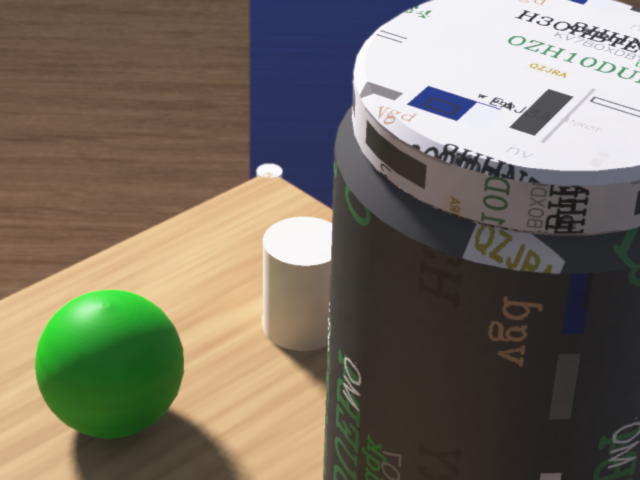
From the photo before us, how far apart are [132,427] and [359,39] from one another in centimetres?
194.8

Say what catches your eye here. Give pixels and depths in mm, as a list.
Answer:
- cap (297, 283): 441 mm

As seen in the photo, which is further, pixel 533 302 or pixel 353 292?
pixel 353 292

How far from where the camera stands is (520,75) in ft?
1.048

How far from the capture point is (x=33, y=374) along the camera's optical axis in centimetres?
44.4

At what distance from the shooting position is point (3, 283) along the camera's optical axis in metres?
2.859

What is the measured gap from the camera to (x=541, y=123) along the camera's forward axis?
304 mm

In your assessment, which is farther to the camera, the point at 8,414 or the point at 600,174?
the point at 8,414

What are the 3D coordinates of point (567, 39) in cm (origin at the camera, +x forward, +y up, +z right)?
(33.3, 4.3, 5.3)

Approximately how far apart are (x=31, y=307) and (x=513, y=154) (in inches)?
8.53

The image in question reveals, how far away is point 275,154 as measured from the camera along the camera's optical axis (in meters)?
2.440

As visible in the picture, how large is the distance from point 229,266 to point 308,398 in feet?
0.218

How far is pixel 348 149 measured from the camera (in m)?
0.328

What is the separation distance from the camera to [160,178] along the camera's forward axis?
315.6cm

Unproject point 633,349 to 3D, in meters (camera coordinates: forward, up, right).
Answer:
(0.314, -0.022, 0.063)

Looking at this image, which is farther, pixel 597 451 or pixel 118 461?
pixel 118 461

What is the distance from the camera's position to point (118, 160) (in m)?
3.207

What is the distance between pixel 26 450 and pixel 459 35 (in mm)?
171
